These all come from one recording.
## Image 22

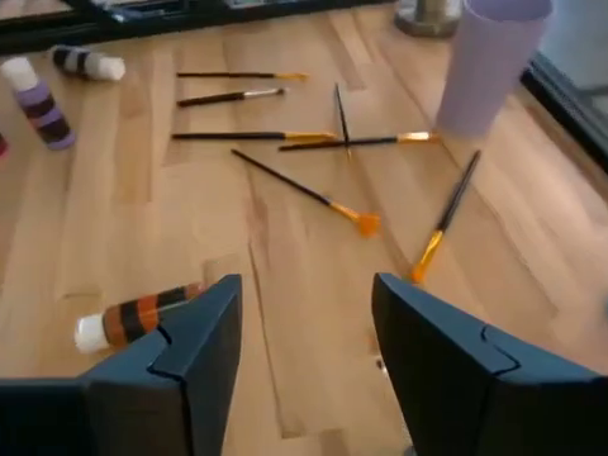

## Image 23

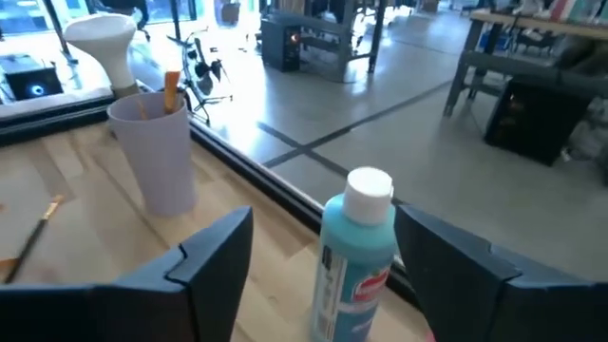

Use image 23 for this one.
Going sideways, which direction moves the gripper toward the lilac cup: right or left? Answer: Left.
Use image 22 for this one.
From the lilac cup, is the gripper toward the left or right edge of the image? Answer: Left.
